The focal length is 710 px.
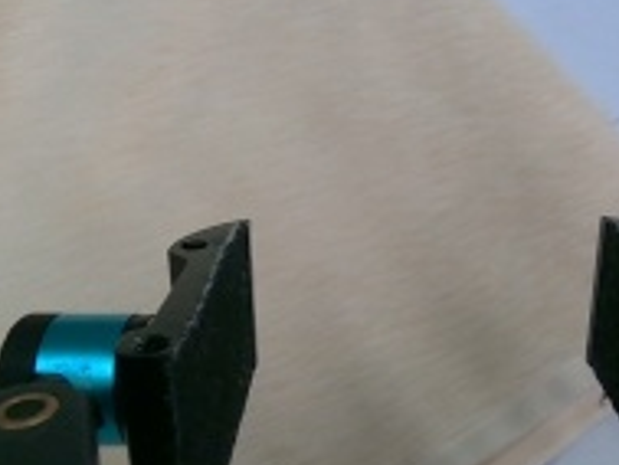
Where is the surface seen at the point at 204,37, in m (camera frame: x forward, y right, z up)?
(0.195, -0.028, 0.052)

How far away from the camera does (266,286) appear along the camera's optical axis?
15.8 centimetres

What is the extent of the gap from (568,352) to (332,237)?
0.057m

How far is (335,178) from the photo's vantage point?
6.73 inches

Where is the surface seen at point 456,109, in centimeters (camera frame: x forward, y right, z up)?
(17.9, 3.7, 3.1)

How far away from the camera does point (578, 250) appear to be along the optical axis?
158mm

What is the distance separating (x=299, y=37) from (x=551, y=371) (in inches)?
4.26

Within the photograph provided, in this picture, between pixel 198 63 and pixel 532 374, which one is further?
pixel 198 63

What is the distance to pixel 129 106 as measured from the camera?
0.185 m

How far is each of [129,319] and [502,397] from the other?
88 mm

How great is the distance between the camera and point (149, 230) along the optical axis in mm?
167

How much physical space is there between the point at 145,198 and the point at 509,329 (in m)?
0.089

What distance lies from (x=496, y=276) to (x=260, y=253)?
53mm

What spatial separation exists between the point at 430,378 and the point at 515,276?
0.031 m

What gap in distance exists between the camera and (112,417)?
0.252 ft

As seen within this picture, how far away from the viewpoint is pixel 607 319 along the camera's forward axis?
104 mm

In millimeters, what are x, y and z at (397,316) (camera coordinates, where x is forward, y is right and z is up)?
(153, 19, -18)

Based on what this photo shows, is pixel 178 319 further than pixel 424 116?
No

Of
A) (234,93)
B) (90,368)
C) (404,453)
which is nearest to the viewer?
(90,368)

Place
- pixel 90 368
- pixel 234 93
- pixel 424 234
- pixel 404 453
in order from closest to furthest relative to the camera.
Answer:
pixel 90 368, pixel 404 453, pixel 424 234, pixel 234 93

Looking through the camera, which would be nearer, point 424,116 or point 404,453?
point 404,453

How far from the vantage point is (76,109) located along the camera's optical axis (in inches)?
7.30

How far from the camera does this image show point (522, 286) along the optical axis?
0.154 m
